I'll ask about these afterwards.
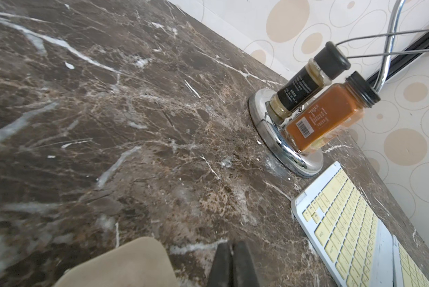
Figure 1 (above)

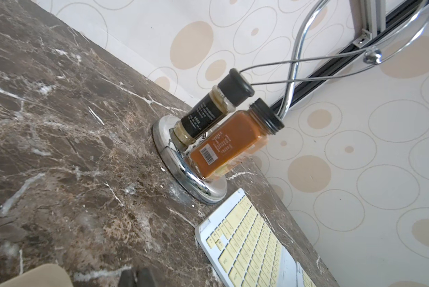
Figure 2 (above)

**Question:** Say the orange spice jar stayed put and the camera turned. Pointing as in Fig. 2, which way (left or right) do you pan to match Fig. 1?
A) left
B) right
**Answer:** A

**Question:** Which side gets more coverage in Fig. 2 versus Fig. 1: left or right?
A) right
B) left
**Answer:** A

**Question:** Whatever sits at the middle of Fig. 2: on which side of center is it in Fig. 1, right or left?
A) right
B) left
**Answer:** A

